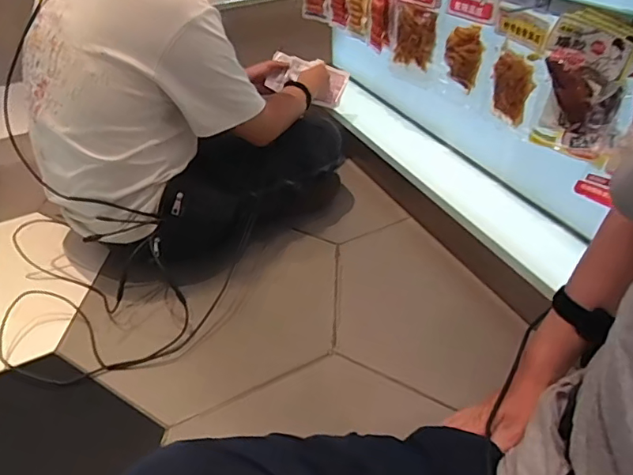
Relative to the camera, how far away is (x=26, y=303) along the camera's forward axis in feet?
3.221

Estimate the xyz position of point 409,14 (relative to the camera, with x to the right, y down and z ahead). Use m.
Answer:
(0.220, -0.527, 1.189)

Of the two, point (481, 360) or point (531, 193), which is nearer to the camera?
point (481, 360)

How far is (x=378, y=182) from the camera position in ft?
4.193

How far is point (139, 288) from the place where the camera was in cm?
104.7

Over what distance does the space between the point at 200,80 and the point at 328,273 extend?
456 mm

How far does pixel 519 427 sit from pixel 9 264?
3.524 ft

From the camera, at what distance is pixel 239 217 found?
104.3 cm

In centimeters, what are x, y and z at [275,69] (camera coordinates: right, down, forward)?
(-10.9, -44.5, 133.1)

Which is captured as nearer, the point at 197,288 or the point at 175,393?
the point at 175,393

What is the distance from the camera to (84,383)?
866mm

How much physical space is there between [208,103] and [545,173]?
0.654 m

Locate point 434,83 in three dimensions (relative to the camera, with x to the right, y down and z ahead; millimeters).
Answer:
(280, -367, 1200)

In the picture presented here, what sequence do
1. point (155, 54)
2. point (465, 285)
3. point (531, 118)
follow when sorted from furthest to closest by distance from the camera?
1. point (465, 285)
2. point (531, 118)
3. point (155, 54)

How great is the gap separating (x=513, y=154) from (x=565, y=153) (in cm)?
17.9

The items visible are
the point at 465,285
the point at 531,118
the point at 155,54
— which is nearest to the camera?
the point at 155,54

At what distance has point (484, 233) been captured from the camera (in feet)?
3.466

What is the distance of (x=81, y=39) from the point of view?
0.811m

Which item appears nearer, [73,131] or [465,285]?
[73,131]

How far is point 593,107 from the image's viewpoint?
2.602 ft

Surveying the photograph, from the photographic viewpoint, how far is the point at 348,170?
139.7 centimetres

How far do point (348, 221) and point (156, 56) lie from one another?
56.7 cm

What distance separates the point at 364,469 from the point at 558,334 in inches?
9.64
